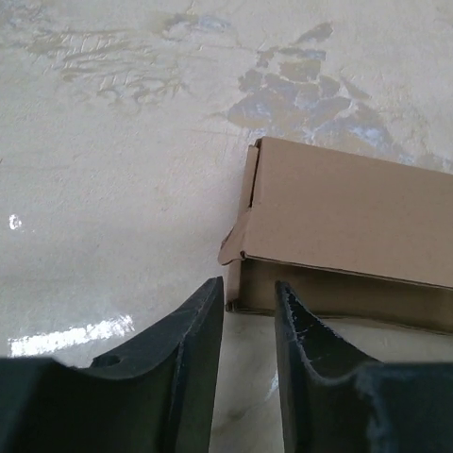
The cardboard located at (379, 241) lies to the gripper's right.
